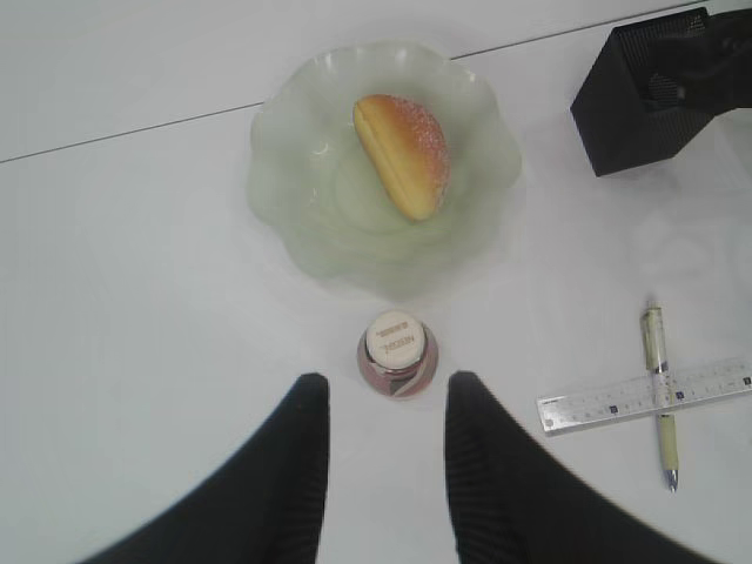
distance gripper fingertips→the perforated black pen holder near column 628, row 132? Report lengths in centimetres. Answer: The gap is 38.4 cm.
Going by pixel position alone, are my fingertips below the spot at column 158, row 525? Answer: No.
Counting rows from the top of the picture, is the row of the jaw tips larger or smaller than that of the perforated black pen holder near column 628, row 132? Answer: The row number is larger for the jaw tips.
